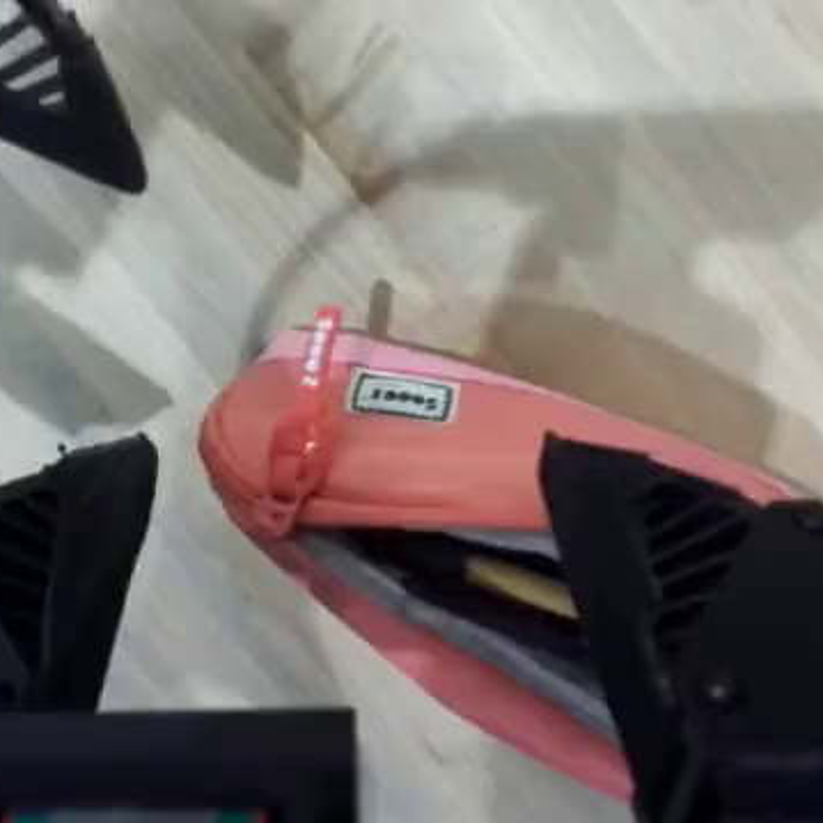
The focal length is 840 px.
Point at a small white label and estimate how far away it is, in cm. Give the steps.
Location: (386, 393)
Endpoints: (348, 388), (455, 403)
Span in pixels = √((455 − 348)² + (403 − 388)²) = 108 px
Real span ≈ 3.6 cm
Depth = focal length × real span / span in pixels = 840 × 3.6 / 108 = 28.0 cm
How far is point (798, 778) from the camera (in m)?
0.093
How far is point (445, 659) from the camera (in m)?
0.255
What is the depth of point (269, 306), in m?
0.324
